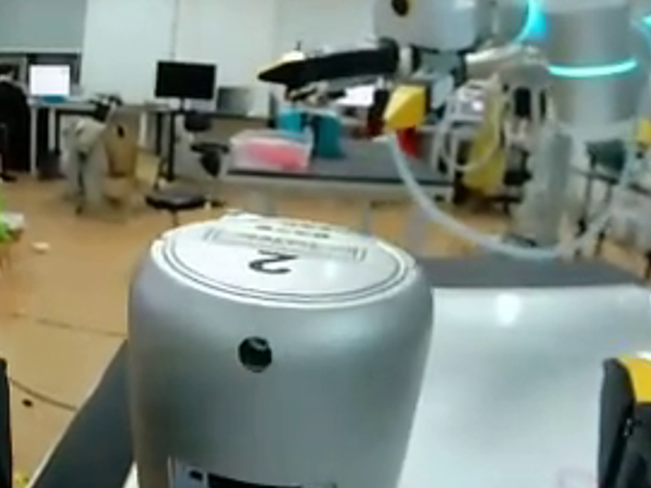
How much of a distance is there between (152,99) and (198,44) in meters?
0.68

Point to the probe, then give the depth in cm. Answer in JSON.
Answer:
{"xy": [277, 438], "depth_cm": 6.7}

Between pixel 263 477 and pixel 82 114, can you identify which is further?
pixel 82 114

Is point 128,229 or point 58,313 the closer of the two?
point 58,313

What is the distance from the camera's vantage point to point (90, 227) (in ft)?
10.40

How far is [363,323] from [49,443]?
1525 mm

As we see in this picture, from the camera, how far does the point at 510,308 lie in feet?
1.86

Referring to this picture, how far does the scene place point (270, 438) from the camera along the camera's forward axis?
67 millimetres

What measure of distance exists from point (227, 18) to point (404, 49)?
4459 mm

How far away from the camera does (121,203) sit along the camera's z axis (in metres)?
3.73

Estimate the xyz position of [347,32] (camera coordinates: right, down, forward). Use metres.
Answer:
(0.215, -1.995, 4.535)

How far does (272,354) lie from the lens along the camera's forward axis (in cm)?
6.5

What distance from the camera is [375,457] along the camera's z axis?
2.86 inches

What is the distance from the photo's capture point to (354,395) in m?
0.07

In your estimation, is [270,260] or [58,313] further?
[58,313]

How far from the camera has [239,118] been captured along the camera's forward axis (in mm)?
4500

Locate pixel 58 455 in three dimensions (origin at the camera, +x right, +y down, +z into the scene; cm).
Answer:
(-16.4, 14.3, 27.3)

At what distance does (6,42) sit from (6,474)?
5.44m
